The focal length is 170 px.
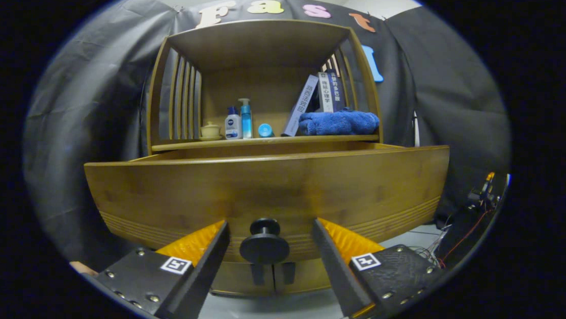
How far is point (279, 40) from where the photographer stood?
16.67 inches

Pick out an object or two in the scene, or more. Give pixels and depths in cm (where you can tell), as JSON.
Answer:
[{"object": "folded blue towel", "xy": [339, 122], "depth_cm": 34.0}, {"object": "round dark knob", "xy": [264, 245]}, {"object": "wooden drawer", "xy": [267, 189], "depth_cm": 13.6}, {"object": "countertop", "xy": [267, 141], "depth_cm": 33.2}, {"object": "small cup", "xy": [210, 131], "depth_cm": 56.7}]

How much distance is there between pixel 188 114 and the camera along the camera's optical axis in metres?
0.527

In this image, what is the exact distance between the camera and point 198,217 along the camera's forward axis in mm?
135

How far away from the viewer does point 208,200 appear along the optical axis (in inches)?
5.25

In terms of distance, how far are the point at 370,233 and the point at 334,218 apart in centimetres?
6.2

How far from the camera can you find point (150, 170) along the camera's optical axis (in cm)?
12.3

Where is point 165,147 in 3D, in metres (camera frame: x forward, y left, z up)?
(0.309, 0.265, 0.031)

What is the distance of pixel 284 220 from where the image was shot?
0.142 metres

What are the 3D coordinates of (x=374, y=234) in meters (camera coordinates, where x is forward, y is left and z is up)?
(0.157, -0.109, -0.100)

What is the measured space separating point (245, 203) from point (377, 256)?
4.45 inches

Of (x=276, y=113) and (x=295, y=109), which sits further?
(x=276, y=113)

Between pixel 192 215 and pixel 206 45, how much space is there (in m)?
0.590

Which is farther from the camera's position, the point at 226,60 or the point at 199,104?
the point at 199,104

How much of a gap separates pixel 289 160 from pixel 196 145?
269mm

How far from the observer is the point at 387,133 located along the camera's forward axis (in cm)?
79.1

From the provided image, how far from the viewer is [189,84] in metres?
0.490

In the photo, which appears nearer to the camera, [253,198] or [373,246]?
[373,246]
